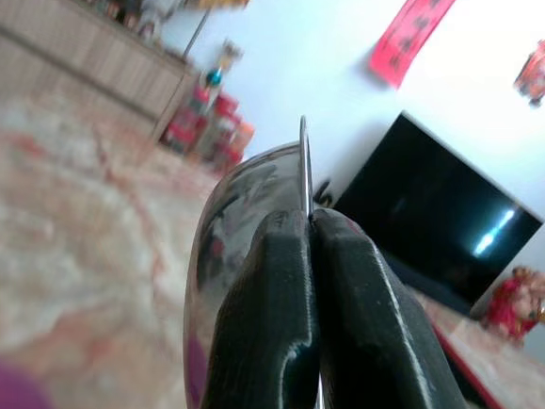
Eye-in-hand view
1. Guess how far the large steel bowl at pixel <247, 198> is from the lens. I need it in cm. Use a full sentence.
The distance from the camera to the large steel bowl at pixel <247, 198> is 14.8 centimetres.
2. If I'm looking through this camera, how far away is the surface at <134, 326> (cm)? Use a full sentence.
The surface at <134, 326> has a depth from the camera of 34.6 centimetres.
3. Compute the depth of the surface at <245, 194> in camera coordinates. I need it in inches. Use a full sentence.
The surface at <245, 194> is at a depth of 5.9 inches.
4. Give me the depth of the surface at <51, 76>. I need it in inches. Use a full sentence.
Seen from the camera, the surface at <51, 76> lies at a depth of 41.4 inches.
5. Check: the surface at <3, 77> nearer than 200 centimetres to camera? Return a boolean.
True
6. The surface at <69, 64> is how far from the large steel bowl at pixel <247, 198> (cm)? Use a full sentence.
distance from the large steel bowl at pixel <247, 198> to the surface at <69, 64> is roughly 112.0 centimetres
